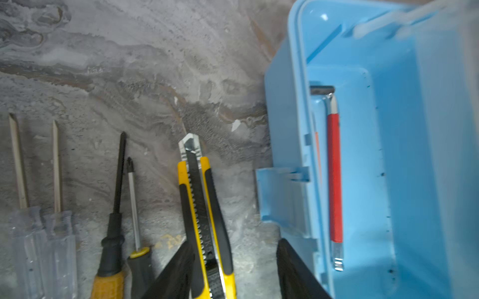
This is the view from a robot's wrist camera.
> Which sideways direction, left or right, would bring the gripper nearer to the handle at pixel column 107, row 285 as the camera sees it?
left
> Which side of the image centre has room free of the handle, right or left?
right
